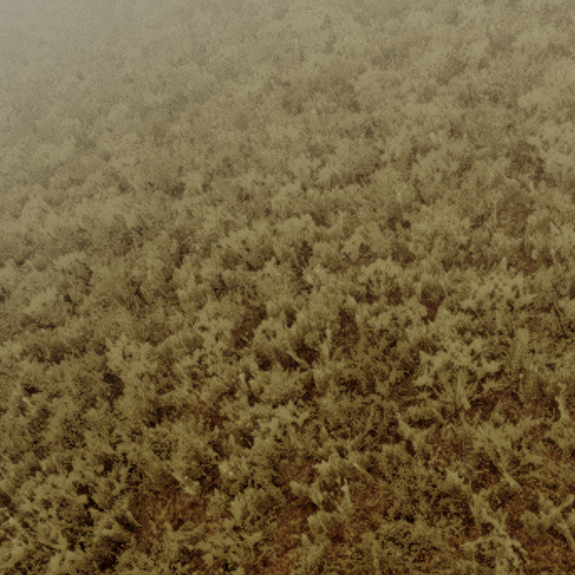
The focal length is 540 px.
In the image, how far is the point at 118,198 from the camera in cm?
824

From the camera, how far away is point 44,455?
582 cm

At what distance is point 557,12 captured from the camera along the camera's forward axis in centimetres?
858

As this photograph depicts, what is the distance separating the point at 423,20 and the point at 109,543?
9.19m

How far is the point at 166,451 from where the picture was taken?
5.04 meters

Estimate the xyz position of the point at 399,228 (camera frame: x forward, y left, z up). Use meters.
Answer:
(6.28, -1.25, 0.65)

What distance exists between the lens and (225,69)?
35.9 ft

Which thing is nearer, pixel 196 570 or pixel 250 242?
pixel 196 570

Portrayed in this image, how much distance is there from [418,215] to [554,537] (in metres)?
3.46

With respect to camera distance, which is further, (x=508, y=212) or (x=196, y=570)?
(x=508, y=212)

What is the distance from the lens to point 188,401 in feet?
18.7

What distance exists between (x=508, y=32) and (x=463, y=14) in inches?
53.4

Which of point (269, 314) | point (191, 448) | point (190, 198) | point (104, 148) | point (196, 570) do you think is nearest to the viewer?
point (196, 570)

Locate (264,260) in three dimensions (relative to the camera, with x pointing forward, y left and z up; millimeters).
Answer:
(6438, 310, 307)

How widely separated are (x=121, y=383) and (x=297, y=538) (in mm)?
2948

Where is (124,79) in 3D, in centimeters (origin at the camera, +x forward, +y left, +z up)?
(1328, 409, 513)

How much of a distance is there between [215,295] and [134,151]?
4218 mm

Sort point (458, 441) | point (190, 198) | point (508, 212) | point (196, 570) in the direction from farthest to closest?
point (190, 198), point (508, 212), point (458, 441), point (196, 570)

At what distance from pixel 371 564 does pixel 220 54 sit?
1009cm

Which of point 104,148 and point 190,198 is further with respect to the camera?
point 104,148

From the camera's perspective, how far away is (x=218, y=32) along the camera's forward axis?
13069 mm

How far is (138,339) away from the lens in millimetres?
6448

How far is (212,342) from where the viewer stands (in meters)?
5.60
